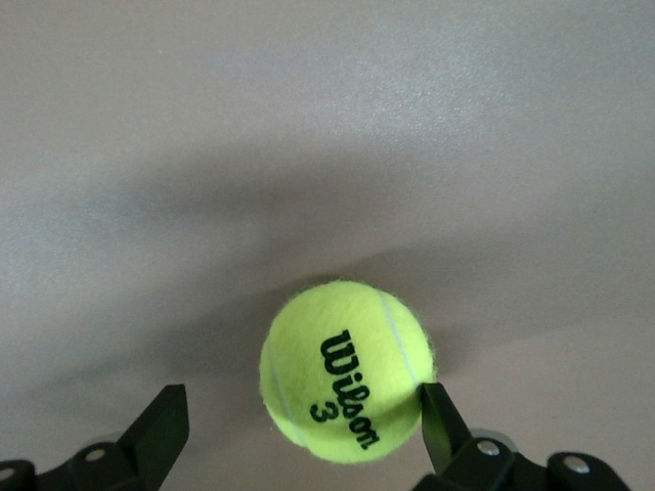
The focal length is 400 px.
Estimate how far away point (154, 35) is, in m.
0.161
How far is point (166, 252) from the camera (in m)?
0.182
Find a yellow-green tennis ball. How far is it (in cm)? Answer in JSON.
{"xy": [346, 360], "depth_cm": 13.9}
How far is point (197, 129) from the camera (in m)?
0.170
